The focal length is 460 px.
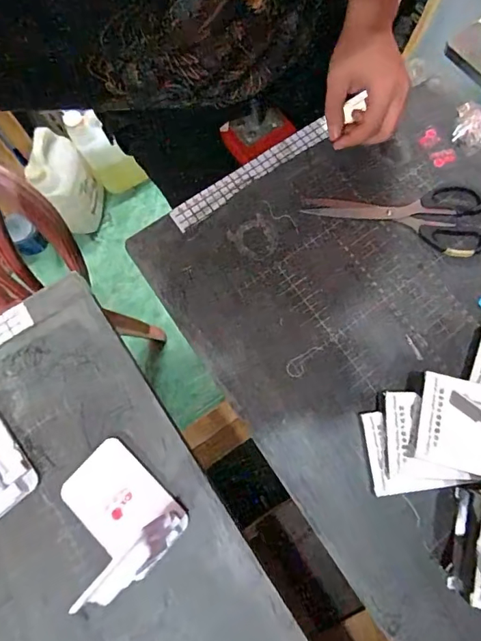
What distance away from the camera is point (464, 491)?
0.366 metres

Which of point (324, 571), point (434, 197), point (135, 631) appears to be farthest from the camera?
point (324, 571)

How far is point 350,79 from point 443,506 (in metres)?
0.426

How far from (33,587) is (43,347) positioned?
210mm

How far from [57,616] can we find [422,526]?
0.324 meters

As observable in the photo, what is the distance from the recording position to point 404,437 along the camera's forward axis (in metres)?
0.397

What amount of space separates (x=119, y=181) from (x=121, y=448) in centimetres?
116.7

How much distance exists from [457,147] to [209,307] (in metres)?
0.353

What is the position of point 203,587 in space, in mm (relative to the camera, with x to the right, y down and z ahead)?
(-28, 226, 438)

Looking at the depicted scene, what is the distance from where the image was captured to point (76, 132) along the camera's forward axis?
3.949 ft

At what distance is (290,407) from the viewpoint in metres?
0.463

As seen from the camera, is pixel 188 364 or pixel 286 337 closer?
pixel 286 337

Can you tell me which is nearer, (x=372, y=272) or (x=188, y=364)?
(x=372, y=272)

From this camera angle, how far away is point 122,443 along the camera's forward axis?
18.52 inches

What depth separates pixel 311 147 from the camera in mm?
529

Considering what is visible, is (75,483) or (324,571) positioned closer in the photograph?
(75,483)

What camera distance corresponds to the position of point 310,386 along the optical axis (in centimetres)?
46.8

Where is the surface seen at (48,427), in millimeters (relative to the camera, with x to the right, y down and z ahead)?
(-183, 98, 486)

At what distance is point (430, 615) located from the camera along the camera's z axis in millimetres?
412

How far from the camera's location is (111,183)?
144.9 centimetres

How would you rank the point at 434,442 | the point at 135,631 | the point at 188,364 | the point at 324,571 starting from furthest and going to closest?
the point at 188,364
the point at 324,571
the point at 135,631
the point at 434,442

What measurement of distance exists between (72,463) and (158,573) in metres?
0.126

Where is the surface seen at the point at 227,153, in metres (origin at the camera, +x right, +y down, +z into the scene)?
(-0.016, -0.225, 0.593)
